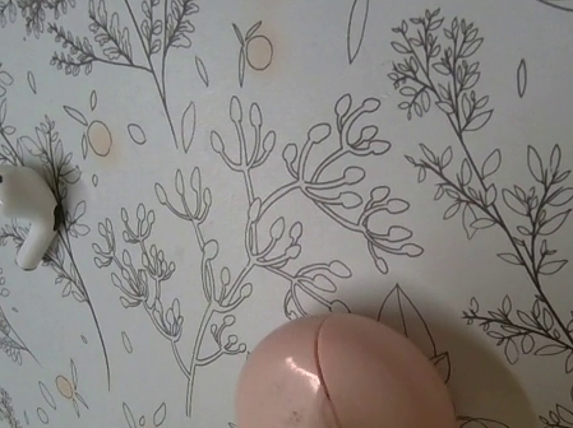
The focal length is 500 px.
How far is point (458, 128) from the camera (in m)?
0.091
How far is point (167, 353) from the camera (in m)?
0.142
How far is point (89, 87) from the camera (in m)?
0.127
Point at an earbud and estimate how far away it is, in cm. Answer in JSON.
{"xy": [21, 194], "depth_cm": 13.3}
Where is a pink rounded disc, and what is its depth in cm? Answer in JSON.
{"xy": [345, 409], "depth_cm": 9.2}
